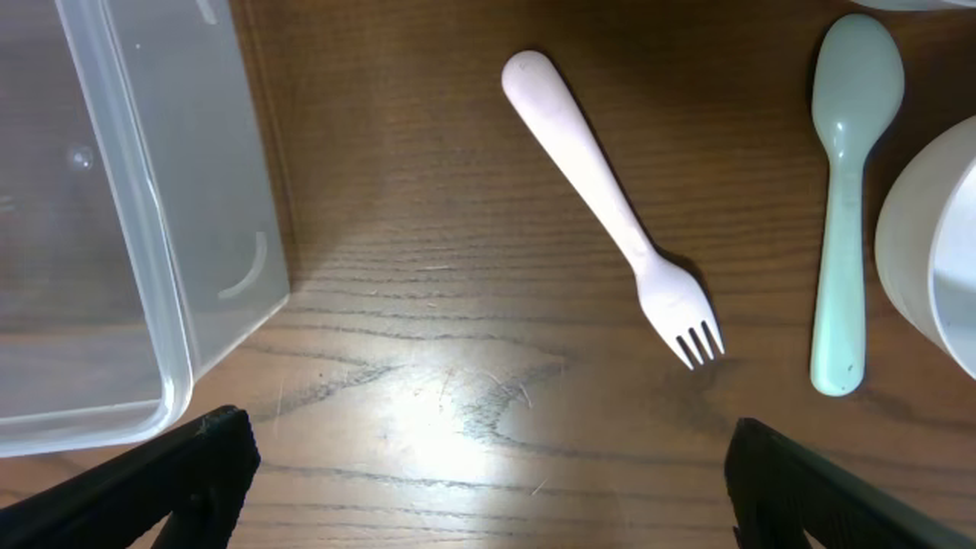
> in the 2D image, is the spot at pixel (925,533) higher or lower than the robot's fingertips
lower
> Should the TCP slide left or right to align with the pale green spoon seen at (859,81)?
right
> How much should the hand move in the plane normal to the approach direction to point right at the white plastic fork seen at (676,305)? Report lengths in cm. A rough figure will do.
right: 8 cm, down: 3 cm
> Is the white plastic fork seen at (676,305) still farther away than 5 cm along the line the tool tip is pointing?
yes
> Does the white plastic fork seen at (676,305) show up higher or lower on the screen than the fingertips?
higher
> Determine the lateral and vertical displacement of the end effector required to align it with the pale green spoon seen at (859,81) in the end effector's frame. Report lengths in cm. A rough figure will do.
right: 14 cm, up: 6 cm
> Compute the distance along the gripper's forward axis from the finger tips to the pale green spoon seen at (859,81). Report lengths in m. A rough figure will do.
0.13 m
